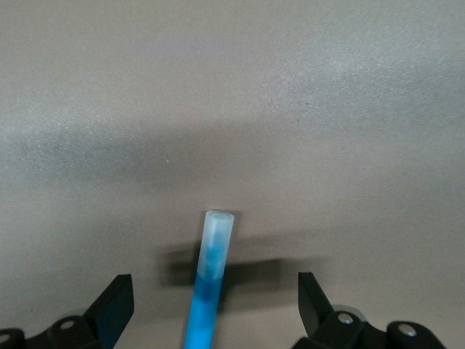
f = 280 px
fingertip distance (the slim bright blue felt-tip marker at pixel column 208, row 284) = 0.014 m
